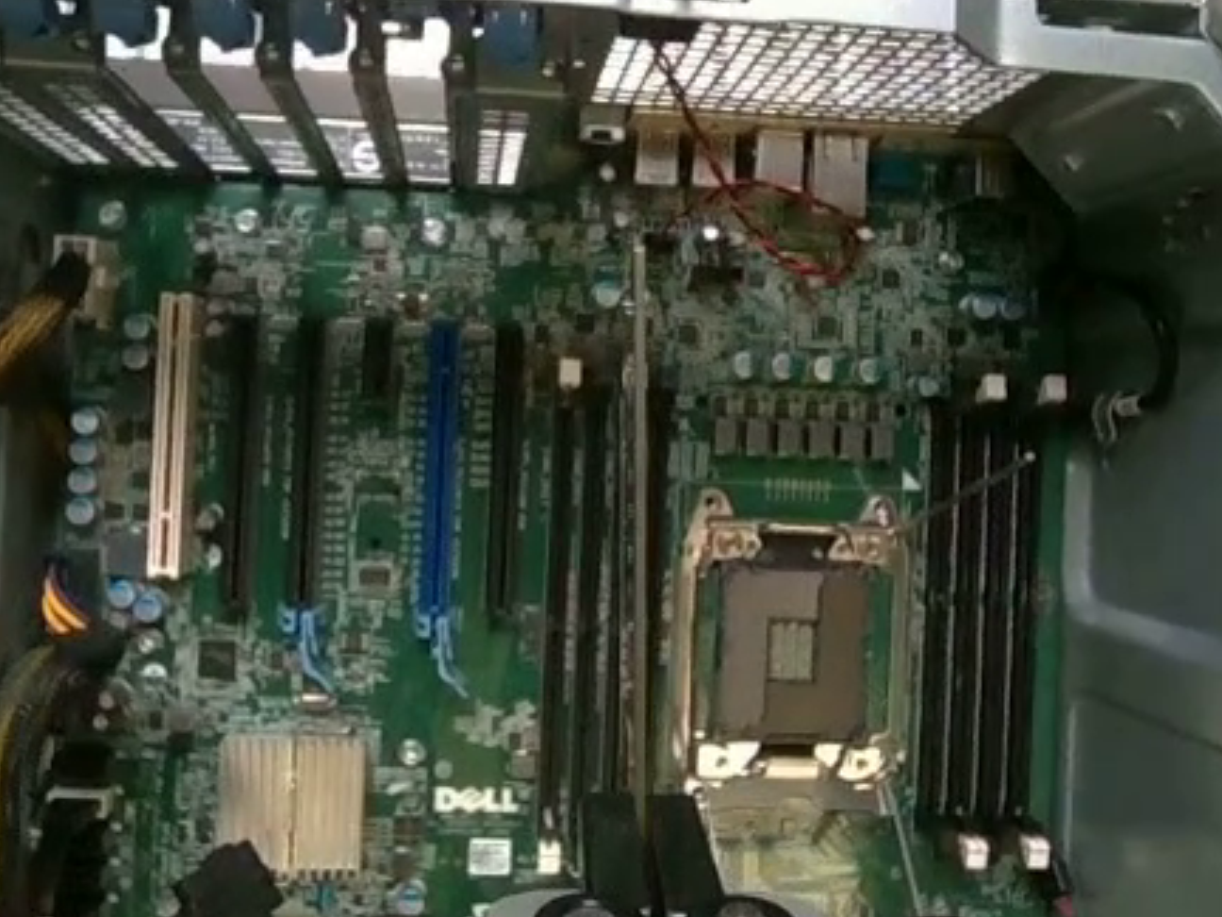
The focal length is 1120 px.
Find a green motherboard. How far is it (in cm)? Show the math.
Position in the image: (355, 485)
Endpoints: (72, 559), (920, 546)
Apparent size = sqrt((920 - 72)^2 + (559 - 546)^2) = 848 px
True size ≈ 26.8 cm
Distance = focal length * true size / apparent size = 1120 * 26.8 / 848 = 35.4 cm
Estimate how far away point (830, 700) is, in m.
0.36
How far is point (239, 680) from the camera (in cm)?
34.8
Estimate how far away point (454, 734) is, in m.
0.35
